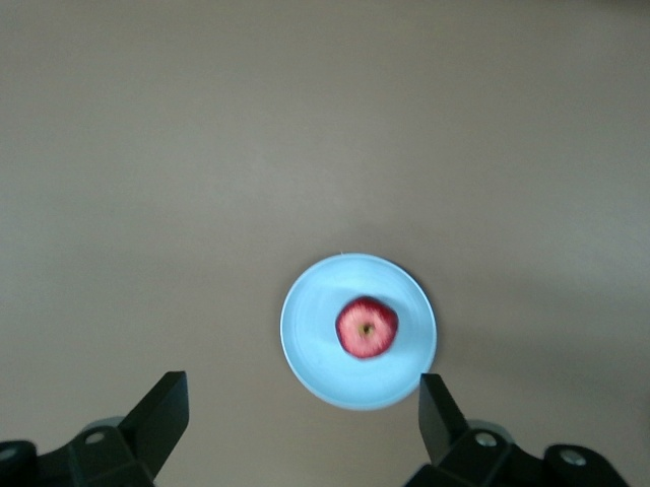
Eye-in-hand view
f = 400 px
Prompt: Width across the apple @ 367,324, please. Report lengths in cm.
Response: approx. 6.8 cm

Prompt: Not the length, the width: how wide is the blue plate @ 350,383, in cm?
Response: approx. 19.8 cm

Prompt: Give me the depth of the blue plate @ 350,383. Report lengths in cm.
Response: approx. 52.1 cm

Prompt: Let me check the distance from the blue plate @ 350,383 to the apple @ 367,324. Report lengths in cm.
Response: approx. 12.2 cm

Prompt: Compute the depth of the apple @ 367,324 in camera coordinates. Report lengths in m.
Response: approx. 0.444 m

